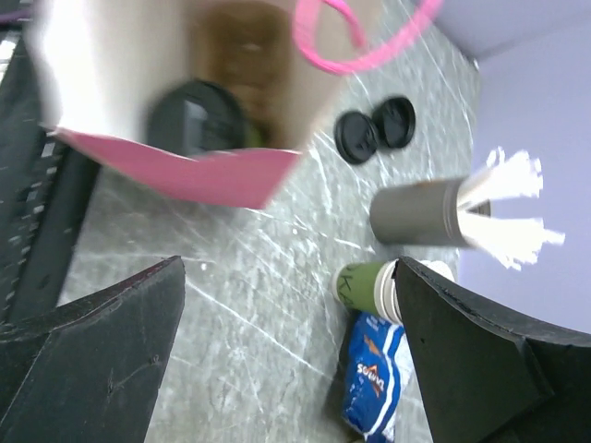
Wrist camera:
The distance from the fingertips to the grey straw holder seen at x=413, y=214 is 441mm.
